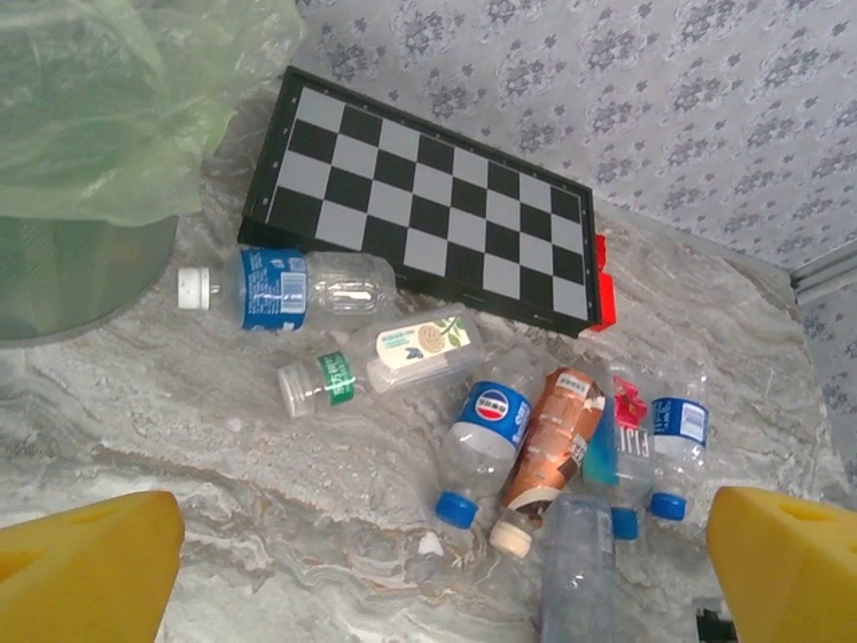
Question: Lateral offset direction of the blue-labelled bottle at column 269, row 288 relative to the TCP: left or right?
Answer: left

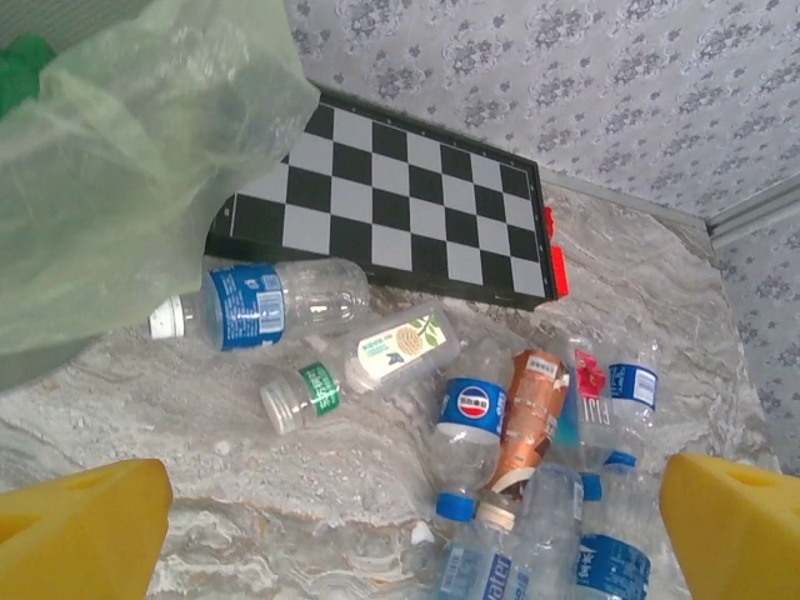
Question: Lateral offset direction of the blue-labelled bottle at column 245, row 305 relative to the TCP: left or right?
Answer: left

